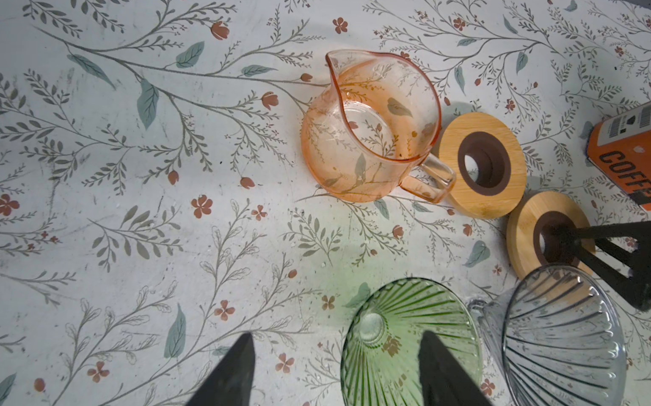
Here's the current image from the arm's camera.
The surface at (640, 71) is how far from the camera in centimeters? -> It's about 37 centimetres away.
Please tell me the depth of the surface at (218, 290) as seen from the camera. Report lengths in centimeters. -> The surface at (218, 290) sits about 23 centimetres away.
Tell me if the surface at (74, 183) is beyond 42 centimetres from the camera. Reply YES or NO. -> NO
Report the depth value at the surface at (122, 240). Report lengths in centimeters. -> The camera is 22 centimetres from the surface at (122, 240).
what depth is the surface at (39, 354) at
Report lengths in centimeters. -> Maybe 21 centimetres.
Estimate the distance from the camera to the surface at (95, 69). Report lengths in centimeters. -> The surface at (95, 69) sits about 23 centimetres away.
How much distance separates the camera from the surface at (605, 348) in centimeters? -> The depth is 21 centimetres.
